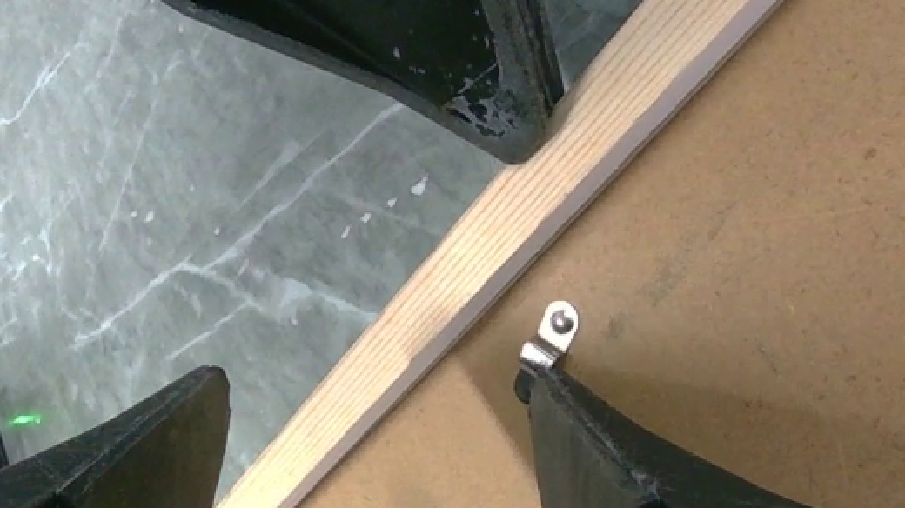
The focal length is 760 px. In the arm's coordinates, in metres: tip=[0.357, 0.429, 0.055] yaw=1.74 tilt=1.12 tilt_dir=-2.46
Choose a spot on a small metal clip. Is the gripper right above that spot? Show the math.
Small metal clip: pixel (545, 347)
Going straight down, the gripper lands at: (473, 377)
Gap right in the picture ~ 0.019 m
Gap up in the picture ~ 0.007 m
Picture right, in the arm's axes = (cos(yaw), sin(yaw)) = (cos(1.74), sin(1.74)) = (-0.168, 0.986)
Picture up, in the arm's axes = (-sin(yaw), cos(yaw)) = (-0.986, -0.168)
Move = gap right * picture right + gap up * picture up = 0.019 * (-0.168, 0.986) + 0.007 * (-0.986, -0.168) = (-0.010, 0.018) m
Target = tip + move = (0.357, 0.429) + (-0.010, 0.018) = (0.347, 0.447) m
Length of the move = sqrt((-0.010)**2 + 0.018**2) = 0.021 m
Lined up (within 0.02 m)? 0.021 >= 0.02, so no
